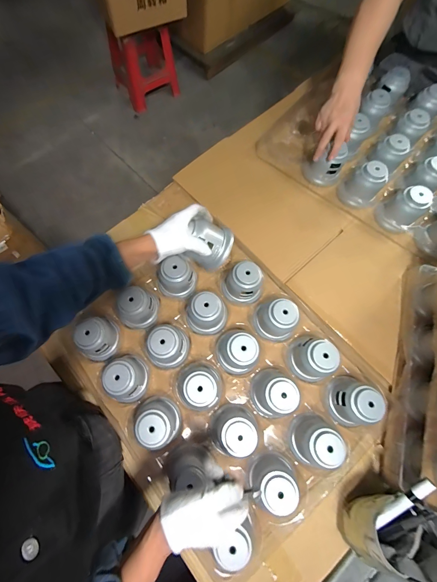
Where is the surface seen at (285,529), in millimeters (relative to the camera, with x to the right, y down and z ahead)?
(109, 402, 457)

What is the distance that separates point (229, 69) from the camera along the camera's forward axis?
6.202ft

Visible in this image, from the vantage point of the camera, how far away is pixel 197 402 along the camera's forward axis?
0.458 metres

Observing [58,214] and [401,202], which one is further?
[58,214]

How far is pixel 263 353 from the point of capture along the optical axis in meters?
0.562

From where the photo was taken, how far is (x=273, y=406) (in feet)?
1.568

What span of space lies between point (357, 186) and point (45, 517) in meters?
0.776

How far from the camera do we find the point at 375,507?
1.439 feet

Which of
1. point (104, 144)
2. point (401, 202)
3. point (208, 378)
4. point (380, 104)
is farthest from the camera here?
point (104, 144)

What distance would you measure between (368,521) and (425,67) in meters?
1.065

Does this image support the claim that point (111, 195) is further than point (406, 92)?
Yes

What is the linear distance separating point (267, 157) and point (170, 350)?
0.580 meters

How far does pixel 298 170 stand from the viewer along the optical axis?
2.318 ft

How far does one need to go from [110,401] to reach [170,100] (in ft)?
6.738

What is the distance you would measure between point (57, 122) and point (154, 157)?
0.720 metres

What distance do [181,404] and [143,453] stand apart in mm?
111

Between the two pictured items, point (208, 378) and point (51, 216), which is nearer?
point (208, 378)

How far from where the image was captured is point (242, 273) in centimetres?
53.8

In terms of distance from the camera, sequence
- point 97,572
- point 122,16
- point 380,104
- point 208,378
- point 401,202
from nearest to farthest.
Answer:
point 97,572, point 208,378, point 401,202, point 380,104, point 122,16

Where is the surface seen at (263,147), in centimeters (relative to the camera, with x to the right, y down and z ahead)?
(11.6, -39.7, 73.5)

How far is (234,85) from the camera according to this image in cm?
186.3

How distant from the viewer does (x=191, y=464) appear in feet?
1.458

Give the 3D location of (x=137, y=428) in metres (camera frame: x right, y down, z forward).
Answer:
(-0.144, 0.237, 0.445)
